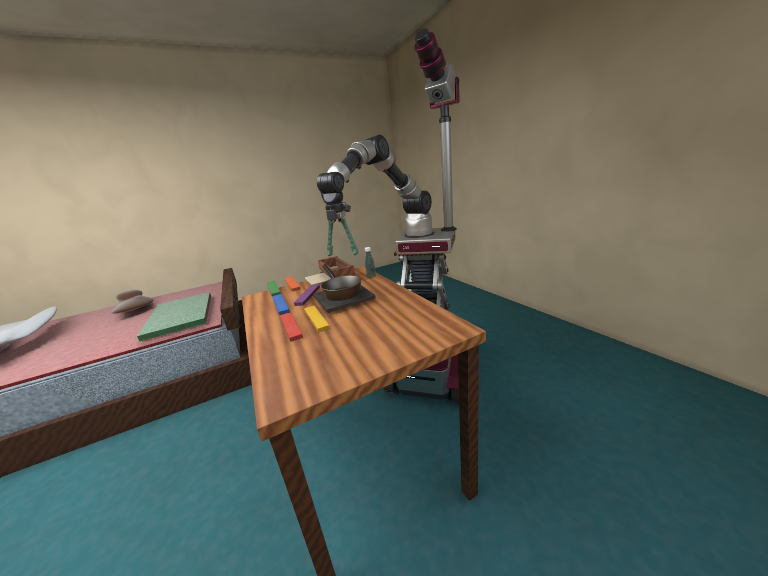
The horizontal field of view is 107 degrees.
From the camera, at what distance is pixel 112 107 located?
2.688m

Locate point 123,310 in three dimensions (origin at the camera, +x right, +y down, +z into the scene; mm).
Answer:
(-2011, 174, 2218)

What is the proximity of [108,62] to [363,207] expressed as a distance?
9.178 ft

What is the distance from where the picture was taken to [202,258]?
3.351 meters

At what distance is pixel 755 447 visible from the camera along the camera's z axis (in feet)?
4.173

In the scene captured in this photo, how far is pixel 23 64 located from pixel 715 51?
474.2 centimetres

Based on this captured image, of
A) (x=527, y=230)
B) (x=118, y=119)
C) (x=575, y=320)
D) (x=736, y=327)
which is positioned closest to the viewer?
(x=736, y=327)

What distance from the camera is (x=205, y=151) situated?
309.1 centimetres

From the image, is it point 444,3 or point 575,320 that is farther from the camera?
point 444,3

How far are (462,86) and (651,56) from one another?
4.961 ft

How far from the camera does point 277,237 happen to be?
3.661 meters

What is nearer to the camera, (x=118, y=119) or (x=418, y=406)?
(x=418, y=406)

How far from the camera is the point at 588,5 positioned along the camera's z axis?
1.738 metres

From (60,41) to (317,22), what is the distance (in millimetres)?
2178

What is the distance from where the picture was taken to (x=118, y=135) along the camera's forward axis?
9.045 feet

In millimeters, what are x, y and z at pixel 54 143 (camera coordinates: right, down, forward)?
(-2966, -1301, 2586)

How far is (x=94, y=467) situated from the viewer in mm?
1577

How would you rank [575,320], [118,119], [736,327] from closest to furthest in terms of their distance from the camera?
[736,327]
[575,320]
[118,119]

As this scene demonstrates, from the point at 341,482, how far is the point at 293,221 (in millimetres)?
3097

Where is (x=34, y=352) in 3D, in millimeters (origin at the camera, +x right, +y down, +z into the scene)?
(-2289, 422, 1882)

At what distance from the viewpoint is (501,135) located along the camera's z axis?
2.492 meters

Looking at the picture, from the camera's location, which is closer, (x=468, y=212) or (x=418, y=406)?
(x=418, y=406)

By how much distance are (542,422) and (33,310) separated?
4.503 metres
